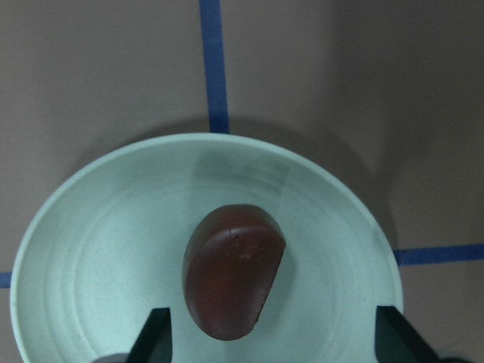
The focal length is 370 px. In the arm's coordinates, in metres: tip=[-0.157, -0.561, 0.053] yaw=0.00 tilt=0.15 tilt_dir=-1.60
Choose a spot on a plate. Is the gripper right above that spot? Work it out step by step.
Plate: at (100, 256)
Going straight down, the gripper lands at: (269, 303)
Error right in the image ≈ -0.091 m
Error up in the image ≈ 0.008 m
Image right, in the arm's axes = (cos(yaw), sin(yaw)) = (cos(0.00), sin(0.00)) = (1.000, 0.000)
Image up, in the arm's axes = (-sin(yaw), cos(yaw)) = (0.000, 1.000)
Move = error right × image right + error up × image up = -0.091 × (1.000, 0.000) + 0.008 × (0.000, 1.000) = (-0.091, 0.008) m
Target = tip + move = (-0.157, -0.561) + (-0.091, 0.008) = (-0.248, -0.553) m
Distance to move = √((-0.091)² + 0.008²) = 0.091 m
Lined up (within 0.02 m)? 0.091 ≥ 0.02, so no
